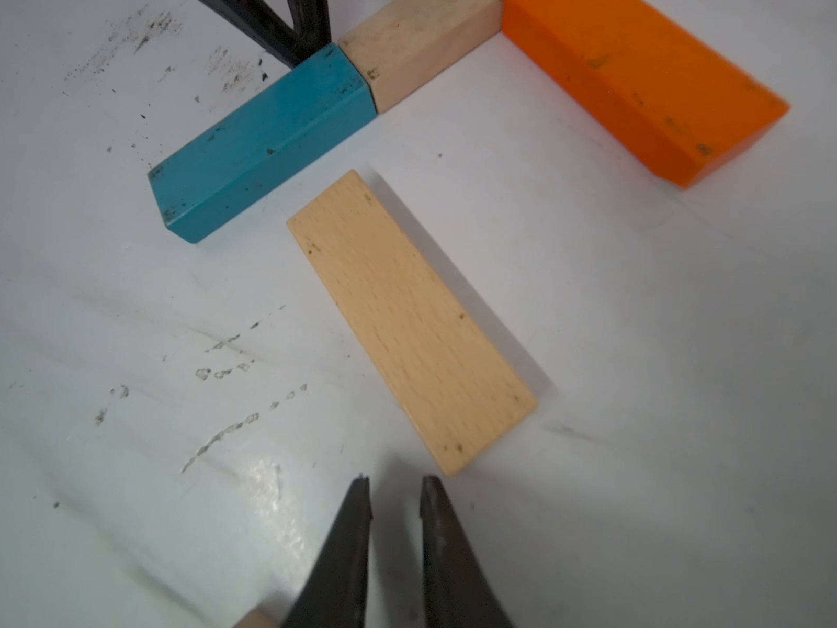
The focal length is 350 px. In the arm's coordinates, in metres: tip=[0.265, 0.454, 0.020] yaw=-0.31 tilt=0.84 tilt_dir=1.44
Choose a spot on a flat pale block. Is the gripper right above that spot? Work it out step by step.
Flat pale block: at (412, 321)
Spot straight below the gripper: (397, 499)
Offset right in the image ≈ 0.007 m
Offset up in the image ≈ 0.044 m
Image right, in the arm's axes = (cos(yaw), sin(yaw)) = (cos(-0.31), sin(-0.31)) = (0.952, -0.305)
Image up, in the arm's axes = (-sin(yaw), cos(yaw)) = (0.305, 0.952)
Move = offset right × image right + offset up × image up = 0.007 × (0.952, -0.305) + 0.044 × (0.305, 0.952) = (0.020, 0.040) m
New position = tip + move = (0.265, 0.454) + (0.020, 0.040) = (0.285, 0.494) m
Length of the move = √(0.020² + 0.040²) = 0.045 m
Lined up (within 0.02 m)? 0.045 ≥ 0.02, so no
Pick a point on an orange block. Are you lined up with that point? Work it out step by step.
Orange block: at (646, 87)
Spot straight below the gripper: (397, 499)
Offset right in the image ≈ 0.079 m
Offset up in the image ≈ 0.107 m
Image right, in the arm's axes = (cos(yaw), sin(yaw)) = (cos(-0.31), sin(-0.31)) = (0.952, -0.305)
Image up, in the arm's axes = (-sin(yaw), cos(yaw)) = (0.305, 0.952)
Move = offset right × image right + offset up × image up = 0.079 × (0.952, -0.305) + 0.107 × (0.305, 0.952) = (0.108, 0.078) m
New position = tip + move = (0.265, 0.454) + (0.108, 0.078) = (0.373, 0.532) m
Length of the move = √(0.108² + 0.078²) = 0.133 m
Lined up (within 0.02 m)? 0.133 ≥ 0.02, so no
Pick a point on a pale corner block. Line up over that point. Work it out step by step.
Pale corner block: at (418, 43)
Spot straight below the gripper: (397, 499)
Offset right in the image ≈ 0.012 m
Offset up in the image ≈ 0.140 m
Image right, in the arm's axes = (cos(yaw), sin(yaw)) = (cos(-0.31), sin(-0.31)) = (0.952, -0.305)
Image up, in the arm's axes = (-sin(yaw), cos(yaw)) = (0.305, 0.952)
Move = offset right × image right + offset up × image up = 0.012 × (0.952, -0.305) + 0.140 × (0.305, 0.952) = (0.054, 0.130) m
New position = tip + move = (0.265, 0.454) + (0.054, 0.130) = (0.319, 0.584) m
Length of the move = √(0.054² + 0.130²) = 0.141 m
Lined up to begin with (within 0.02 m)? 0.141 ≥ 0.02, so no
